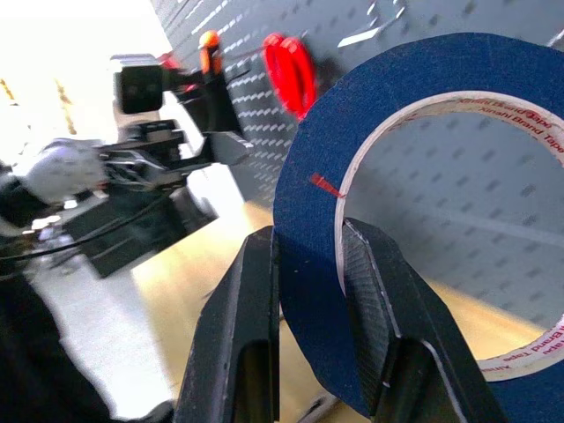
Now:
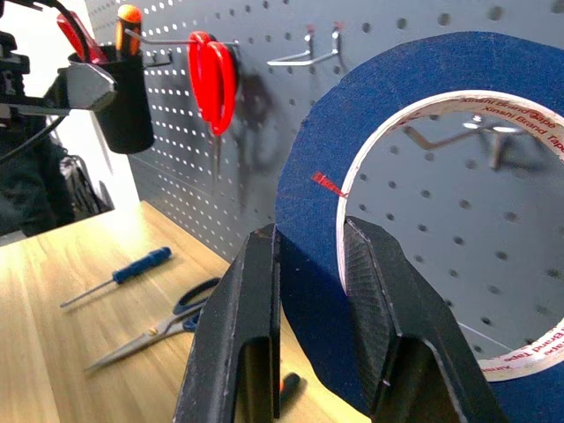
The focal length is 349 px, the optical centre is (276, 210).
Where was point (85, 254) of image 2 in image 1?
[209, 255]
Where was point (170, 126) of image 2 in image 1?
[258, 128]
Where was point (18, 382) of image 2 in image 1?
[185, 360]
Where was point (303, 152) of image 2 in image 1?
moved
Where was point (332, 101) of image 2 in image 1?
moved
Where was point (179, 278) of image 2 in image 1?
hidden
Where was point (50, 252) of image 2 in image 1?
[182, 259]
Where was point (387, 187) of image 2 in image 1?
[480, 128]
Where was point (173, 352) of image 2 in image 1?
hidden
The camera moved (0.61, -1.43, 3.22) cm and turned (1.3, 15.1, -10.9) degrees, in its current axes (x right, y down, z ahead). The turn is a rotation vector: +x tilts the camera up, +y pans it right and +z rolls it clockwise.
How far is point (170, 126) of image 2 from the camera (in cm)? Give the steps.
Match in image 1: (258, 128)
Lens distortion: small
Without the rotation = (258, 128) rotated by (-1.3, -15.1, 10.9) degrees = (179, 122)
Parallax in x = 179 - 170 = 9 px, too small to triangulate
Depth by eye ~ 51.1 cm
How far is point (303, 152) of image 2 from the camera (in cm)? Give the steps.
Match in image 1: it moved, so can't triangulate
Depth by eye ~ 10.2 cm
